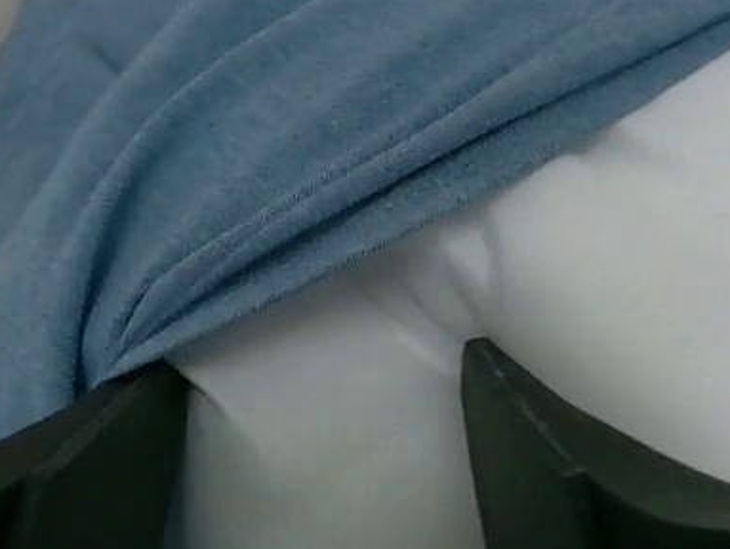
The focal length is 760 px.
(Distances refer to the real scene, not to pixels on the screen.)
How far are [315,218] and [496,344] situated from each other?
4.2 centimetres

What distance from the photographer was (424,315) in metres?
0.15

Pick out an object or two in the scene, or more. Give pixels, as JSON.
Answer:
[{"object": "white pillow", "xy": [729, 237]}]

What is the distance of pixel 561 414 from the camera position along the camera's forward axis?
0.338 feet

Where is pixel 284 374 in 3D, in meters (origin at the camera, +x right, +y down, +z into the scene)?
(-0.015, 0.018, 0.140)

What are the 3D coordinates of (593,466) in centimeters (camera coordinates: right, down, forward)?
(2.6, 2.1, 8.5)

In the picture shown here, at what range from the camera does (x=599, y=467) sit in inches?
3.31

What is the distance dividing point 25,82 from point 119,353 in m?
0.46

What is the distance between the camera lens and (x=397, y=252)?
148mm

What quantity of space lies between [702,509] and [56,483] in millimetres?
66

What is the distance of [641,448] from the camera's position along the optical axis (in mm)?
92

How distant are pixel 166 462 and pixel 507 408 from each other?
5.8 centimetres

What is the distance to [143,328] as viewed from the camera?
0.464ft

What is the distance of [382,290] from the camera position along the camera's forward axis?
0.15 metres

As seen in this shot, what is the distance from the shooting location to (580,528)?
0.07m
